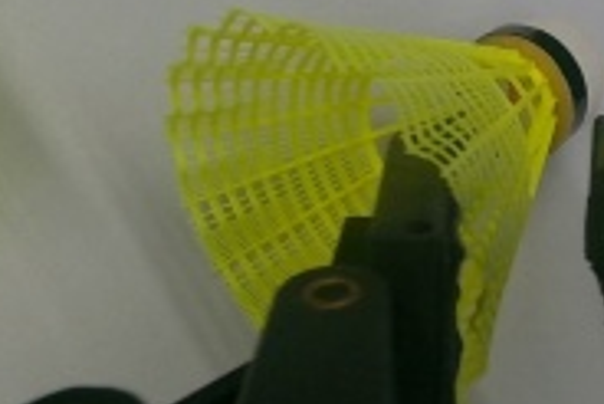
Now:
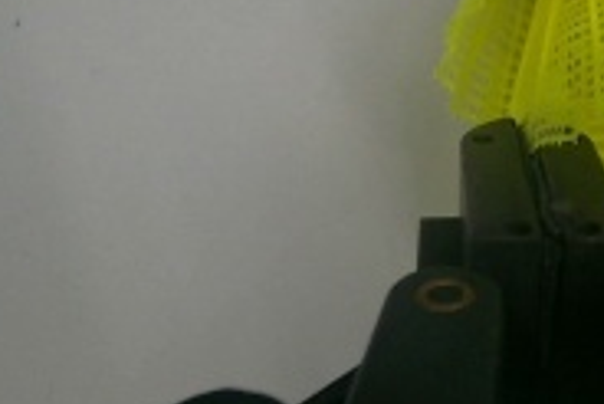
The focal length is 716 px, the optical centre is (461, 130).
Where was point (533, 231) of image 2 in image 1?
on the gripper
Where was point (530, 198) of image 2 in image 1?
on the gripper
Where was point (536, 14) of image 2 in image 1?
moved
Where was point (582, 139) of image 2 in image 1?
moved
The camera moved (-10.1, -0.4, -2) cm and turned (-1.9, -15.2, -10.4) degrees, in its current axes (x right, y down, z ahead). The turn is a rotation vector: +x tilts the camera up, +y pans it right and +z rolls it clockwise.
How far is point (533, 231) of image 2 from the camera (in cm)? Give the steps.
Same point in image 1: it moves with the camera, so can't triangulate
Depth by eye: about 8.0 cm
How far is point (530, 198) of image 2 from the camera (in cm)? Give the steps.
Same point in image 1: it moves with the camera, so can't triangulate
Depth by eye: about 8.6 cm
